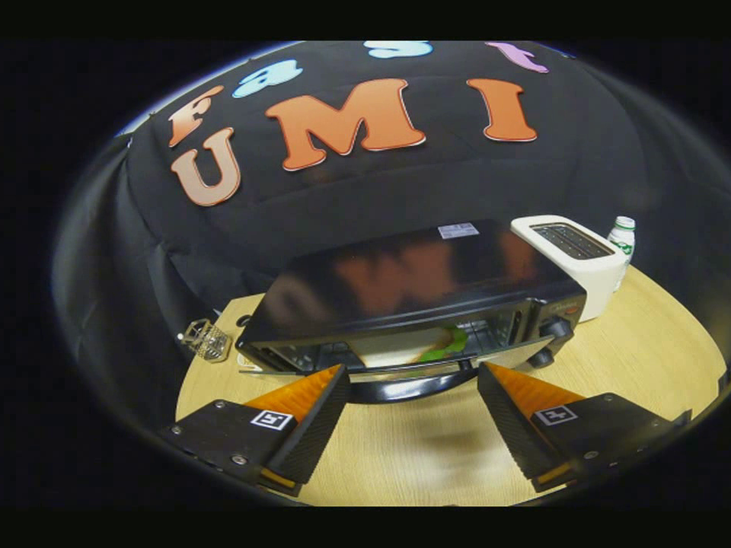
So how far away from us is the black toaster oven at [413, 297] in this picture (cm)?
23.5 cm.
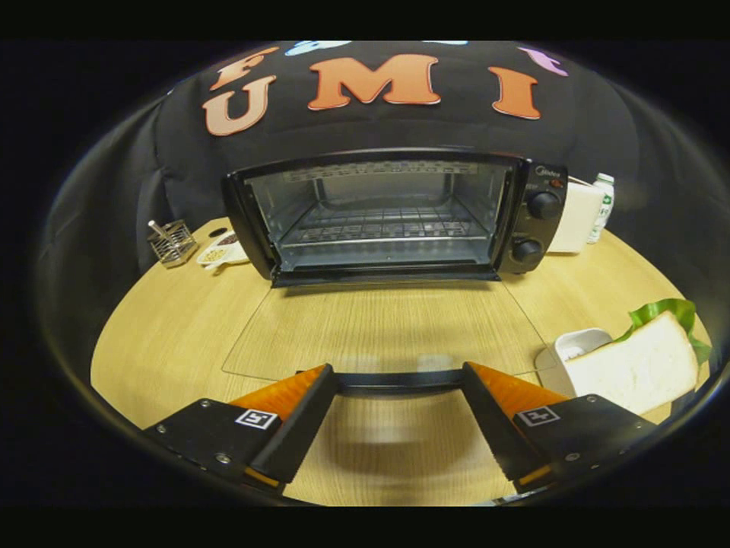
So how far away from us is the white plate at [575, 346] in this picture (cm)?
16.9 cm.
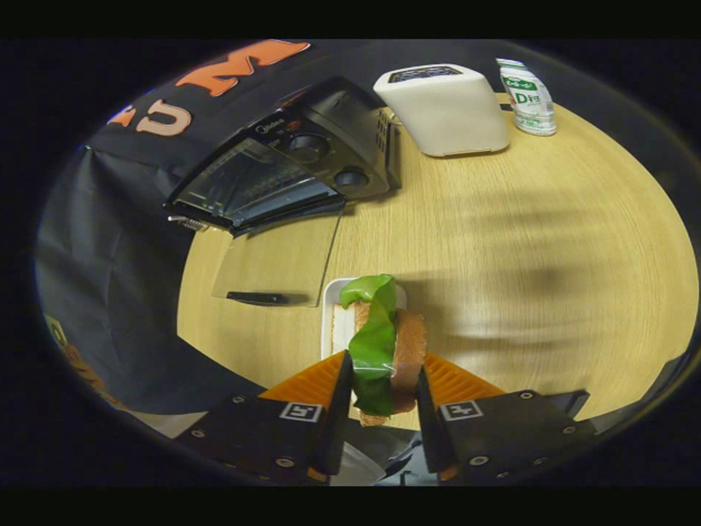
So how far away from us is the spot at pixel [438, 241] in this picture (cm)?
23.9 cm.
